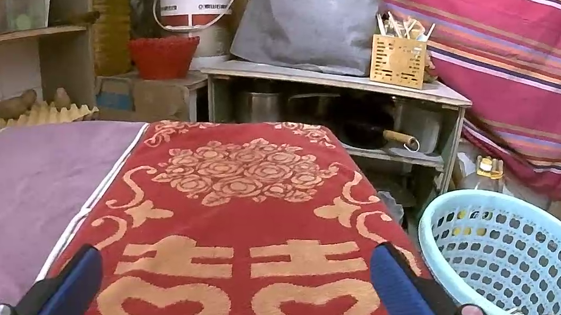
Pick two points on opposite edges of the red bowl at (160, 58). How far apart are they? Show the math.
Physical size ~ 18.7 cm
Opposite edges: (132, 60), (193, 55)
Size in the image = sqrt((193 - 132)**2 + (60 - 55)**2) = 61 px
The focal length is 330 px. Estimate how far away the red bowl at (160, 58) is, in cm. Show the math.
Distance = focal length * physical size / size in the image = 330 * 18.7 / 61 = 101.2 cm
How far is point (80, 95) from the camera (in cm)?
95.8
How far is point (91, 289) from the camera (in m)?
0.097
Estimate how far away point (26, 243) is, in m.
0.271
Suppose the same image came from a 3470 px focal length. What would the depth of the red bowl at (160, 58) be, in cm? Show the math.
Distance = focal length * physical size / size in the image = 3470 * 18.7 / 61 = 1063.8 cm
